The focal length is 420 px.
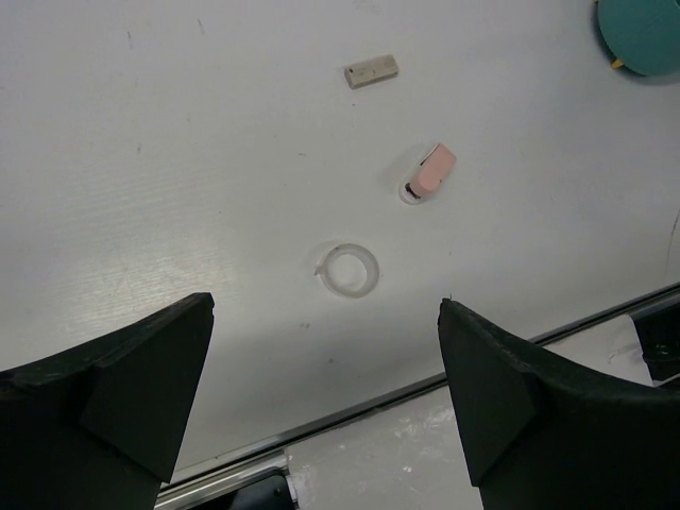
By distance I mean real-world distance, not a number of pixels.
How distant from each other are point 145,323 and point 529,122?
0.48 metres

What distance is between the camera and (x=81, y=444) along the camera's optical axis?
0.250 ft

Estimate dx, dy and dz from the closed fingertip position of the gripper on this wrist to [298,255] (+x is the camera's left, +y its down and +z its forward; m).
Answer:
(0.032, -0.020, 0.234)

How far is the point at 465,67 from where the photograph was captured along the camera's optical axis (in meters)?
0.46

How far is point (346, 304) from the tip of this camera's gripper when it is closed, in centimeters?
24.2

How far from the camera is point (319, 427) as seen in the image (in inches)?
14.55

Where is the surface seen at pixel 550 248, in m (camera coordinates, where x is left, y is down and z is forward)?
(-0.232, -0.012, 0.456)

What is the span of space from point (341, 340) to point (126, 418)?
0.30 m

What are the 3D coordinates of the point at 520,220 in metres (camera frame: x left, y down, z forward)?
(-0.195, -0.042, 0.450)

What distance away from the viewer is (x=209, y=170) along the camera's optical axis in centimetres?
37.2

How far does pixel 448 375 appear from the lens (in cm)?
13.5

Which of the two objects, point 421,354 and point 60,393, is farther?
point 421,354

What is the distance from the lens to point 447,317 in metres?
0.14

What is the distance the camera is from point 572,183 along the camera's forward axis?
1.559 ft

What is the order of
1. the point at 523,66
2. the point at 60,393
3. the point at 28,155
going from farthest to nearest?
the point at 523,66
the point at 28,155
the point at 60,393

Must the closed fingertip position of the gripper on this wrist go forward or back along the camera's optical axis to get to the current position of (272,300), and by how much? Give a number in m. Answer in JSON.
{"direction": "forward", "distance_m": 0.223}

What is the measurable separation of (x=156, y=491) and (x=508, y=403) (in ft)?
0.30

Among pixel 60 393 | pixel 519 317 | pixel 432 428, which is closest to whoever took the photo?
pixel 60 393

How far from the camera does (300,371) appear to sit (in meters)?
0.37

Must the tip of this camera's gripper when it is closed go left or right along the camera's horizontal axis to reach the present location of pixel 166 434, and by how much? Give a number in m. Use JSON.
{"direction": "left", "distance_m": 0.041}

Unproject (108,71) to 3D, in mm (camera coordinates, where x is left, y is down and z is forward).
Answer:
(202, -164, 360)

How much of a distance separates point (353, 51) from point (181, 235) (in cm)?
25.2

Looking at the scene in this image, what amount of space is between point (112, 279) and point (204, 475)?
7.01 inches

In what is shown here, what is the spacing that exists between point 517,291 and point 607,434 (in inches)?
16.28

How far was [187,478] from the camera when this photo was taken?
0.34 meters

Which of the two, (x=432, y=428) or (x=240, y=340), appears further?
(x=432, y=428)

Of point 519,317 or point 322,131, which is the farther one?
point 519,317
